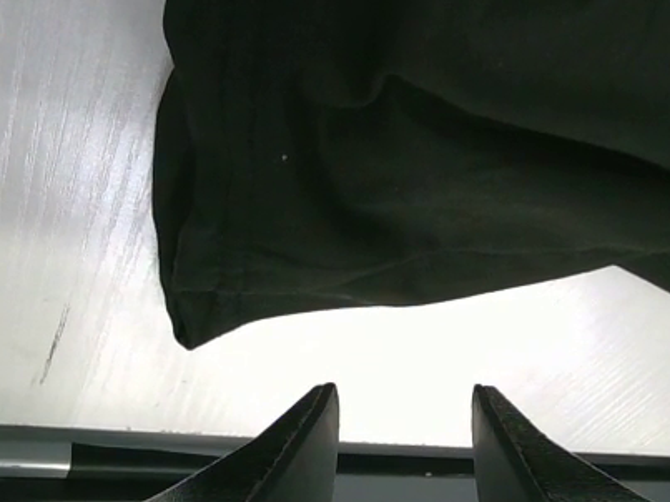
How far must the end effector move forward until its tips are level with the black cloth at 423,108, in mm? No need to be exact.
roughly 38 mm
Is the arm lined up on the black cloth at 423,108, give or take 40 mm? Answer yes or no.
no
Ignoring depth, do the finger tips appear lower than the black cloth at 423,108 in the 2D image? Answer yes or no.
yes
